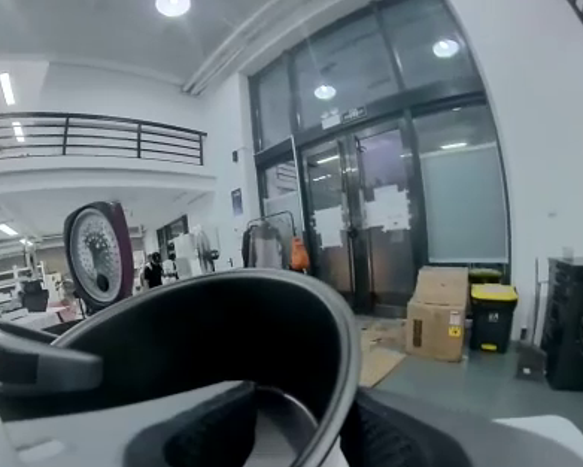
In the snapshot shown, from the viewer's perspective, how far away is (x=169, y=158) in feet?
13.041

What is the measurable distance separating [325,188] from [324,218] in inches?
16.24

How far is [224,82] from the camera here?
13.412 feet

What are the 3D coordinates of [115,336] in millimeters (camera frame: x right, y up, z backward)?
(-131, -70, -130)

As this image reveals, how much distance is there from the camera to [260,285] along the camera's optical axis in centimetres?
14.4

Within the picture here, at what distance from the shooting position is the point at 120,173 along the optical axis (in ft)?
10.136

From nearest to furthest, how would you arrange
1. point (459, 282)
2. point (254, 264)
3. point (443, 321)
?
point (443, 321) < point (459, 282) < point (254, 264)

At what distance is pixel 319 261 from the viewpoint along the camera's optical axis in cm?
322.3

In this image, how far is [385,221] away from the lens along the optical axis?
2.597 metres

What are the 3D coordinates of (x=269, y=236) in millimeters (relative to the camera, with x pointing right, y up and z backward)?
(-333, -40, -3362)

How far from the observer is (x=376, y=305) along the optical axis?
105.04 inches

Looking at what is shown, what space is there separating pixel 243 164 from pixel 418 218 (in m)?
2.798

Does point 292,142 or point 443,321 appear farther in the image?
point 292,142

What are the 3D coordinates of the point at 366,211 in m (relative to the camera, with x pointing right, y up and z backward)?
(0.925, 0.295, -2.755)

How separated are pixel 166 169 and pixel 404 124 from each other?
11.826 ft

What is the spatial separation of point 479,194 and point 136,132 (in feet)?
16.576

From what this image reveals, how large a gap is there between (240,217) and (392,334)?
295.6 cm

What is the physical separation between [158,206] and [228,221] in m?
2.124

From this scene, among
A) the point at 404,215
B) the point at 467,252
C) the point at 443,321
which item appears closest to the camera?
the point at 443,321

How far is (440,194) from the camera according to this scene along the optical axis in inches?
86.60

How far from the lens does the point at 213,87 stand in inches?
169.78

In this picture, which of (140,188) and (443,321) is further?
(140,188)

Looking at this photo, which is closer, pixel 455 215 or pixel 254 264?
pixel 455 215
